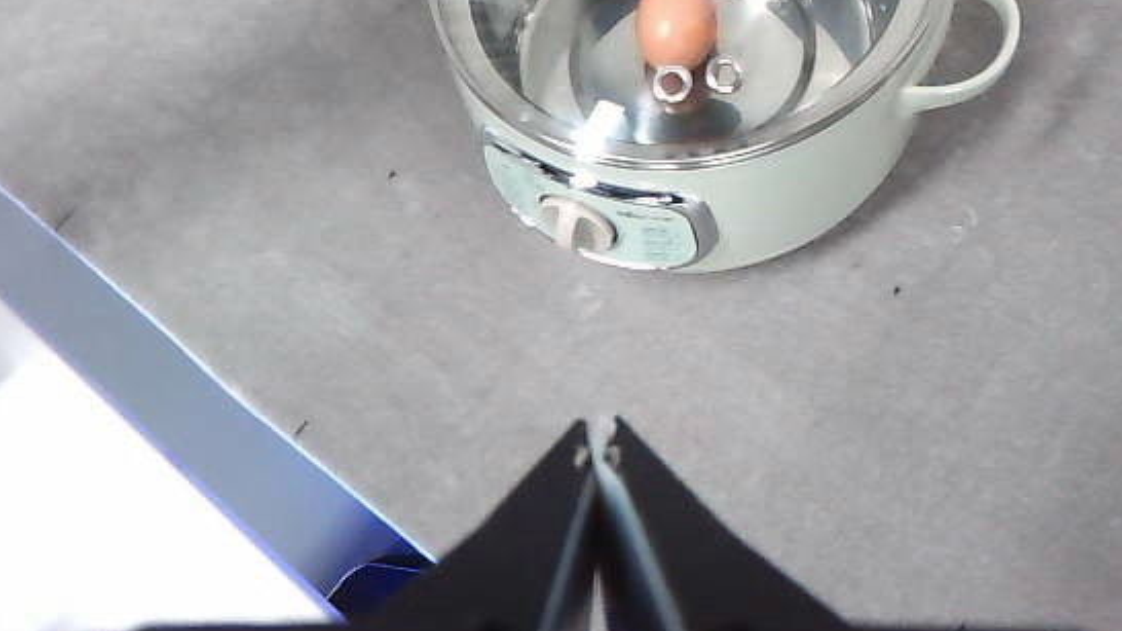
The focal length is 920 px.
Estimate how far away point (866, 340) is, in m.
0.483
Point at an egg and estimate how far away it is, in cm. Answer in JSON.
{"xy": [677, 5], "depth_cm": 43.7}
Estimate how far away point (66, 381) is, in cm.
54.0
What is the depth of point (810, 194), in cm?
42.7
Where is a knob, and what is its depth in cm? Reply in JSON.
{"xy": [576, 227], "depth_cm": 42.8}
